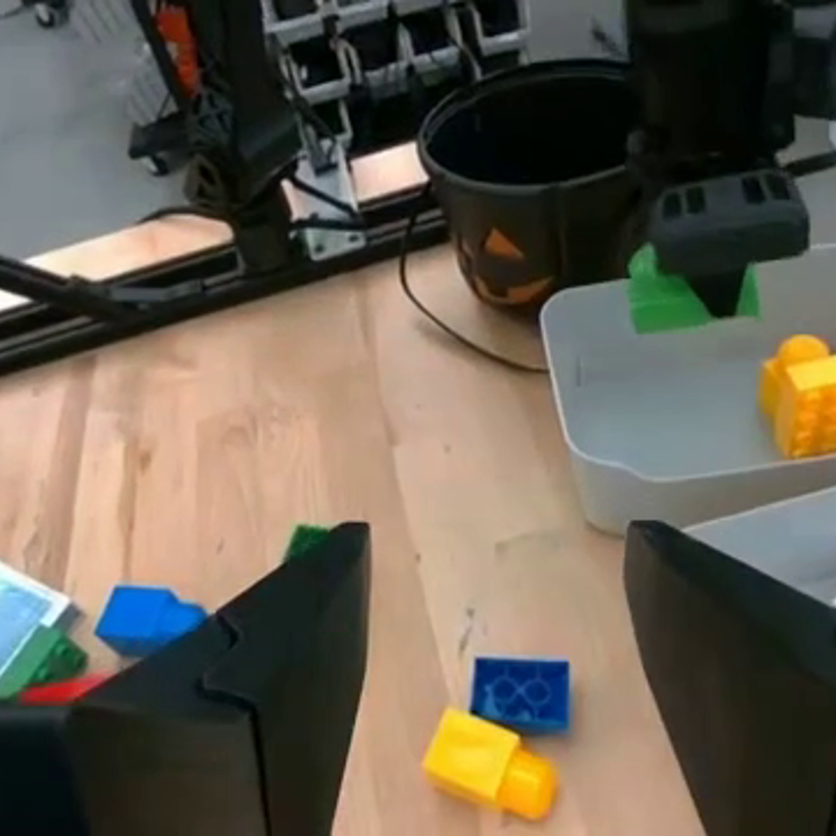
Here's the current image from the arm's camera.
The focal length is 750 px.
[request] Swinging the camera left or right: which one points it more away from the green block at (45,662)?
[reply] right
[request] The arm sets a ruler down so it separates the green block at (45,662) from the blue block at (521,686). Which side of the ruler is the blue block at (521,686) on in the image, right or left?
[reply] right
